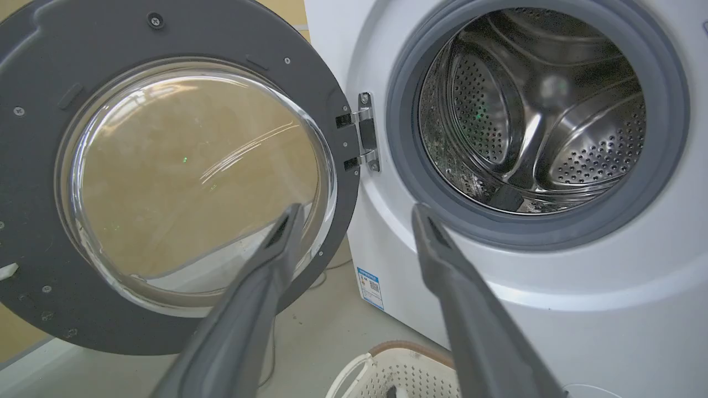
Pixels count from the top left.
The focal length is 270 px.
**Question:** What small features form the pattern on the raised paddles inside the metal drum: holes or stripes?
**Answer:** Holes

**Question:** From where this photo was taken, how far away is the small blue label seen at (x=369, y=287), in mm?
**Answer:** about 684 millimetres

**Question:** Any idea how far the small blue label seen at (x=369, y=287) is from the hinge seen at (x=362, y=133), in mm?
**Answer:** about 401 millimetres

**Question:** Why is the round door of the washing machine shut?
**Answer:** The round door isn't shut; it is swung wide open.

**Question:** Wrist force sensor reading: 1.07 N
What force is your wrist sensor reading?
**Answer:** My wrist force sensor is reading 1.07 N.

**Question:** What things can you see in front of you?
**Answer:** A washing machine with its door and drum, a basket, and gripper fingers.

